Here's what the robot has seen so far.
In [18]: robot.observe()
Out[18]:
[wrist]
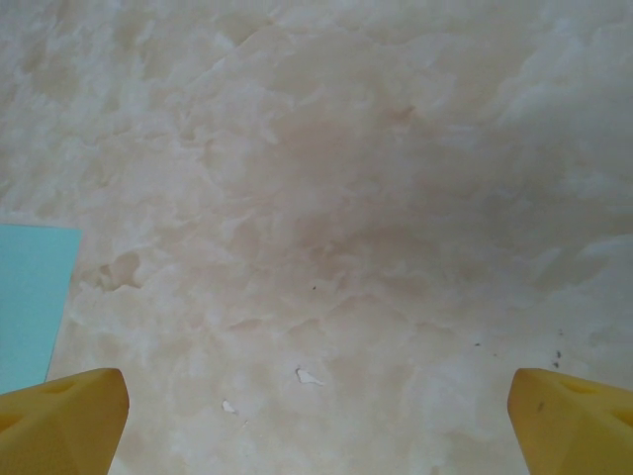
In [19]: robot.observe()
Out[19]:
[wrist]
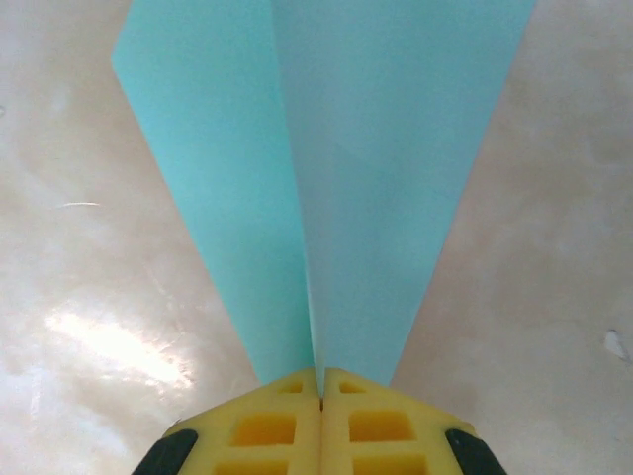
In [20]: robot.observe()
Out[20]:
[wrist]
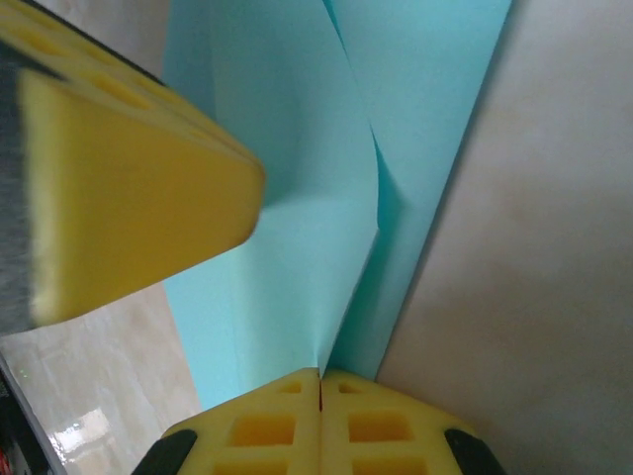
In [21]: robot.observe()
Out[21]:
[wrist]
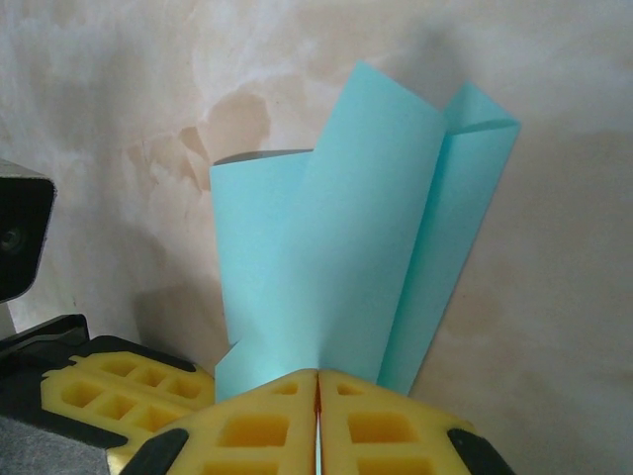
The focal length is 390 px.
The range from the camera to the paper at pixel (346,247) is 8.8 centimeters.
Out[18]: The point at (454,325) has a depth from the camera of 18.4 centimeters.
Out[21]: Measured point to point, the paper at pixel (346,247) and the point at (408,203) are 1.8 centimeters apart.
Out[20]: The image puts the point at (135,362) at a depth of 16.0 centimeters.
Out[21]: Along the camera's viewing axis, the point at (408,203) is 7.9 centimeters out.
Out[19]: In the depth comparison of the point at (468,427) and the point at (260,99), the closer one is the point at (468,427).
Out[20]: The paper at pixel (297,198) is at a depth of 8.8 centimeters.
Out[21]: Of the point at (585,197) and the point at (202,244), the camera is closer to the point at (585,197).
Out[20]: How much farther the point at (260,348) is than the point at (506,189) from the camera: 4.2 centimeters.
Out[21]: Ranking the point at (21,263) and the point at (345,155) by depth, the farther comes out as the point at (21,263).
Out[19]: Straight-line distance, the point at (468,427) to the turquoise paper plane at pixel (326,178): 6.6 centimeters.
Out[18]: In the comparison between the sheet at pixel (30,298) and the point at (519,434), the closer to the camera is the point at (519,434).
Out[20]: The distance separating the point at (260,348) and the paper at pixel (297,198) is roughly 4.4 centimeters.
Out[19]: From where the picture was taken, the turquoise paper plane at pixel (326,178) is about 10.4 centimeters away.
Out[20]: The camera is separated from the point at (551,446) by 6.4 centimeters.
